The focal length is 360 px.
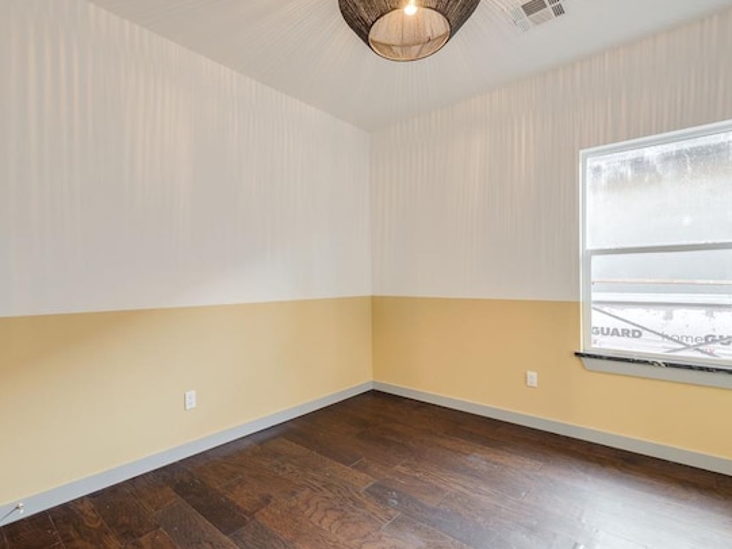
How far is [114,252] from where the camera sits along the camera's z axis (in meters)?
2.10

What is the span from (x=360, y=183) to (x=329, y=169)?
0.46 metres

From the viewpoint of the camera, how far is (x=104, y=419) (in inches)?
80.6

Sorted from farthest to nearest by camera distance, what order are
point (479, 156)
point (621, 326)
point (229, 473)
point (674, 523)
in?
point (479, 156) > point (621, 326) > point (229, 473) > point (674, 523)

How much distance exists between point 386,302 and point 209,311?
6.13 ft

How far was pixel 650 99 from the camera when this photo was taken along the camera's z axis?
247 cm

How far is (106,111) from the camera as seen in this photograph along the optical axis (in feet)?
6.81

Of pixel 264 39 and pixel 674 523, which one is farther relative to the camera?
pixel 264 39

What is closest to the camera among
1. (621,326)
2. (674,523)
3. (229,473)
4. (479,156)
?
(674,523)

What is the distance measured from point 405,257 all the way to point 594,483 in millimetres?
2288

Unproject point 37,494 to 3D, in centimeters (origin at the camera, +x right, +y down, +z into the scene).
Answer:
(-174, 116, 181)

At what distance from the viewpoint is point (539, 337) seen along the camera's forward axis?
289cm

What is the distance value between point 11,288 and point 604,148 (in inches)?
148

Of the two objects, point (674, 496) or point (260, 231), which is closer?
point (674, 496)

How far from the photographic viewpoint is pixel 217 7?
2.07 meters

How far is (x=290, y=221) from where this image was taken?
312 cm

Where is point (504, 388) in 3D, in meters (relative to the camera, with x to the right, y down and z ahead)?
(1.16, 0.97, 3.05)

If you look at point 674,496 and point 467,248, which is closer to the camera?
point 674,496

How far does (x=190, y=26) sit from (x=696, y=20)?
315cm

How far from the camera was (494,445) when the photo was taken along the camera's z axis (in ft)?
8.59

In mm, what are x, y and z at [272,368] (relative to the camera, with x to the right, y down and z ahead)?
(-789, 791, 2952)

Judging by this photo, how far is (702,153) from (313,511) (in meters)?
3.21

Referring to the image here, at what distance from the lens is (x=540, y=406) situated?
288 centimetres
